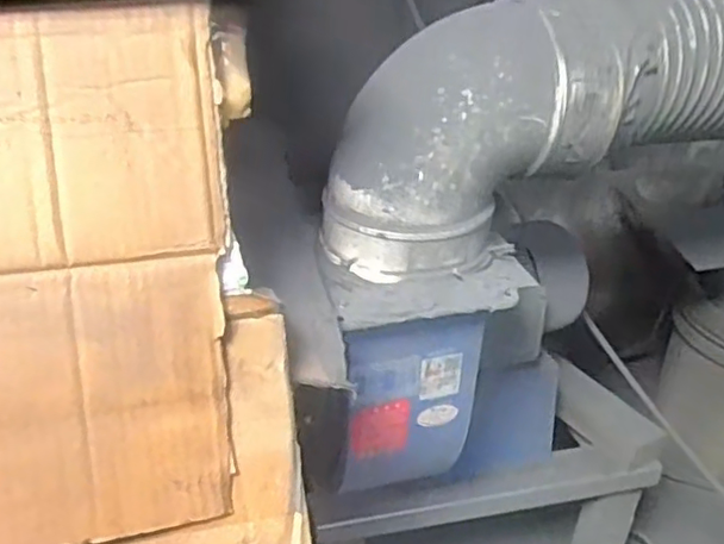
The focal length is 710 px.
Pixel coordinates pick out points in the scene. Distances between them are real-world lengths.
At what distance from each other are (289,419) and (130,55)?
10.05 inches

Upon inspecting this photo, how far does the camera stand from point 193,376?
17.45 inches

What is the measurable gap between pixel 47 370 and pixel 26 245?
0.076 metres

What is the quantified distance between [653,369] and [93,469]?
149.9 centimetres

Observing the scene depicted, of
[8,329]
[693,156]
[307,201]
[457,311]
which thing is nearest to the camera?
[8,329]

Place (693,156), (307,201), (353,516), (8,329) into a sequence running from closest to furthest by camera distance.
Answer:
(8,329)
(307,201)
(353,516)
(693,156)

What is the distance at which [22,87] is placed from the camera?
1.354 ft

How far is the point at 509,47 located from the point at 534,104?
52 mm

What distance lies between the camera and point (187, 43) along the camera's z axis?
0.442 meters

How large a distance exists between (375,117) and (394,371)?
0.242 metres

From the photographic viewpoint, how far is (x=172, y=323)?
436mm

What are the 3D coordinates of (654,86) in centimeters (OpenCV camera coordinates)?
(25.0, -16.0, 65.6)

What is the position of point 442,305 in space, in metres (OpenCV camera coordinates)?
(0.071, 0.030, 0.653)

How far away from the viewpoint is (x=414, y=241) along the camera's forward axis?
65.0 centimetres

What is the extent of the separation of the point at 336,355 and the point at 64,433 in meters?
0.211

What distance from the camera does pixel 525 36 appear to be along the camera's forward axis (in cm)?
61.3

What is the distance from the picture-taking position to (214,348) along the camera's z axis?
0.449 metres

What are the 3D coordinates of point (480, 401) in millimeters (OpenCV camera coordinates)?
(152, 170, 951)

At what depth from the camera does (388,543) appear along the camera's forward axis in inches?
46.18

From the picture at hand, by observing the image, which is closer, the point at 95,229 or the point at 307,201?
the point at 95,229

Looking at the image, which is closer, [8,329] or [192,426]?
[8,329]

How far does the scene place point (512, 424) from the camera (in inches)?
38.89

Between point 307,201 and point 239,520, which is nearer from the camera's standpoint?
point 239,520
